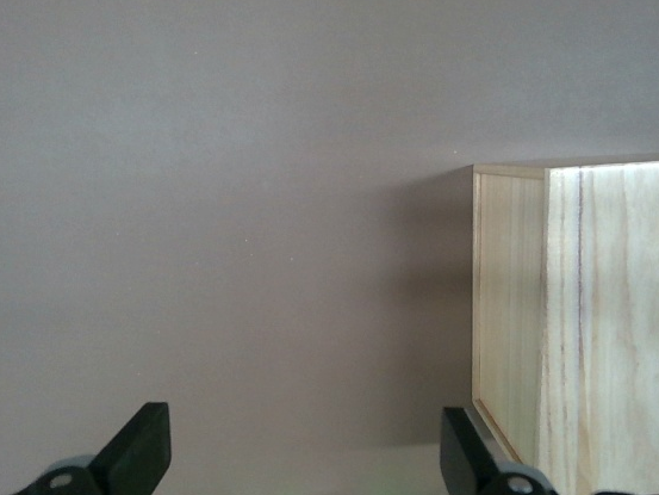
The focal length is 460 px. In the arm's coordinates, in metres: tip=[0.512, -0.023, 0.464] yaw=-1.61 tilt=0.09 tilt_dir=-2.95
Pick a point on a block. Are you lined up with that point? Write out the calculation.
Block: pixel (591, 342)
Spot straight below the gripper: (320, 245)
Error right in the picture ~ 0.259 m
Error up in the picture ~ -0.070 m
Picture right, in the arm's axes = (cos(yaw), sin(yaw)) = (cos(-1.61), sin(-1.61)) = (-0.039, -0.999)
Picture up, in the arm's axes = (-sin(yaw), cos(yaw)) = (0.999, -0.039)
Move = error right * picture right + error up * picture up = 0.259 * (-0.039, -0.999) + (-0.070) * (0.999, -0.039) = (-0.080, -0.256) m
Target = tip + move = (0.512, -0.023) + (-0.080, -0.256) = (0.432, -0.279) m
Distance to move = sqrt((-0.080)**2 + (-0.256)**2) = 0.268 m
Lined up (within 0.02 m)? 0.268 >= 0.02, so no
